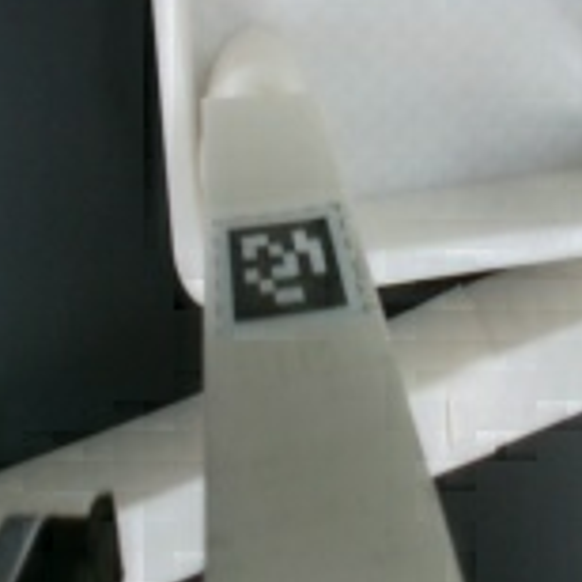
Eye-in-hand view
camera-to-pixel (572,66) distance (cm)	20
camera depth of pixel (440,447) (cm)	20
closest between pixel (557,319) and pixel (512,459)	pixel (557,319)
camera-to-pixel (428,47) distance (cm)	19
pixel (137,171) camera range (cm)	20
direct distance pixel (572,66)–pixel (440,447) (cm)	9
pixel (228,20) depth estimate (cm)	19
